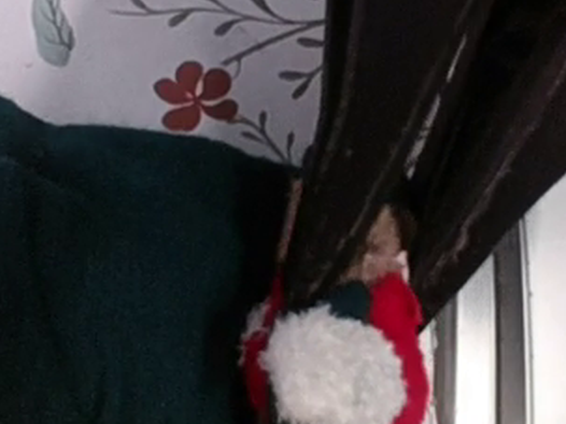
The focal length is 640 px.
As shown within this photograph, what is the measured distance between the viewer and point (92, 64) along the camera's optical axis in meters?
0.13

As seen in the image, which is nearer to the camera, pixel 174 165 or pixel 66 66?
pixel 174 165

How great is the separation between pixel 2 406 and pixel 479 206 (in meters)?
0.07

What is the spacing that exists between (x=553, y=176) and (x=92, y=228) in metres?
0.07

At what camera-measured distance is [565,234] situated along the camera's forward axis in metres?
0.14

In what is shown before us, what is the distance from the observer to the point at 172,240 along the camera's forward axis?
0.10m

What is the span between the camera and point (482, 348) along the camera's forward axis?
12.5 cm

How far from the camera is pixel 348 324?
8.4 centimetres

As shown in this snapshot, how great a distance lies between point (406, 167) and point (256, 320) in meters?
0.03

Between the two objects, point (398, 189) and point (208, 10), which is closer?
point (398, 189)

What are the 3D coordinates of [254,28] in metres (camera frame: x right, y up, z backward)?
(-0.007, 0.043, -0.147)

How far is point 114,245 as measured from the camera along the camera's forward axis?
3.72 inches

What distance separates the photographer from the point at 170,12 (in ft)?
0.47

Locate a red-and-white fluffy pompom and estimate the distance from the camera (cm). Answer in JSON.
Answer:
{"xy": [333, 372], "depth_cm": 7.8}

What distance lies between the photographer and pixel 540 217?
145 mm

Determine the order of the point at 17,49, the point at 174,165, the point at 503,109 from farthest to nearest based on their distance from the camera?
the point at 17,49
the point at 174,165
the point at 503,109

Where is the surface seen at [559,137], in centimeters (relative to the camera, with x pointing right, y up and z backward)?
(3.8, 1.0, -8.2)
